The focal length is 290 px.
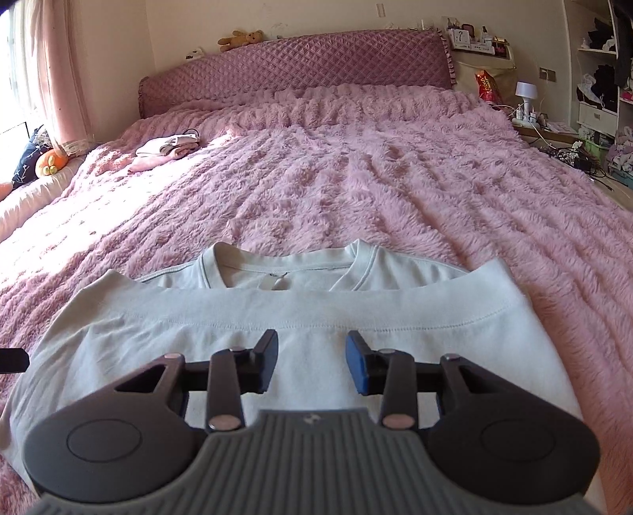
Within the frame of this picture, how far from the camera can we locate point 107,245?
0.45m

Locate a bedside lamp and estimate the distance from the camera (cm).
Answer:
[524, 92], 84.4 cm

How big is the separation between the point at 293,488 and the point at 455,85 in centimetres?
189.8

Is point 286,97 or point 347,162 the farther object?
point 286,97

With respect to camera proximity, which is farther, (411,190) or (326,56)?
(326,56)

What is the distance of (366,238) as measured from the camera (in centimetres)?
33.2

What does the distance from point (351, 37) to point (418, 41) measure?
1.265 feet

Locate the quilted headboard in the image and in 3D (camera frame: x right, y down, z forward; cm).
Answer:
(297,67), at (-7.8, -114.1, 142.1)

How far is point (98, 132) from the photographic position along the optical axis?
1243 mm

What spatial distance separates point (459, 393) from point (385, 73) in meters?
1.74

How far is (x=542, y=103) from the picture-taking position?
4.535 ft

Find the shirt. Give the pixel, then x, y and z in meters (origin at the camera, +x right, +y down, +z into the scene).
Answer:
(356, 312), at (0.038, 0.038, 0.244)

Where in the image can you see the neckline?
[276,267]

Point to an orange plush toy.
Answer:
(49, 160)

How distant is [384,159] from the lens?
598 millimetres

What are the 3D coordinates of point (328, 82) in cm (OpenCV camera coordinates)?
(9.8, -103.1, 143.0)

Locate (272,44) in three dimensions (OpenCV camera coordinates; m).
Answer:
(-0.231, -1.334, 1.405)

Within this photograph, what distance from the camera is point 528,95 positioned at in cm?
83.9

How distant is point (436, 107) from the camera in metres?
1.05

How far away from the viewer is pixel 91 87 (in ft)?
3.65

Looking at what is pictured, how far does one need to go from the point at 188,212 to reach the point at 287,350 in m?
0.40

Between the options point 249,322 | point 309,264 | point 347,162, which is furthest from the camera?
point 347,162
